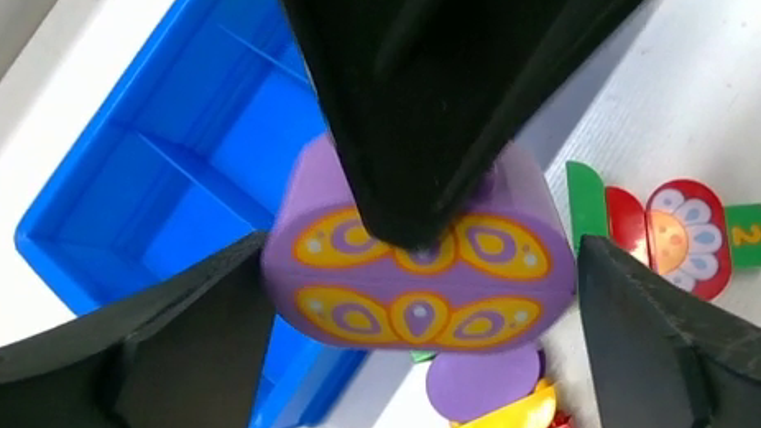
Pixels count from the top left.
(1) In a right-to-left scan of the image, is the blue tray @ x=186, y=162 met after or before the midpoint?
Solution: After
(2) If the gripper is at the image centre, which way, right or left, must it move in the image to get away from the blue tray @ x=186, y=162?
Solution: Right
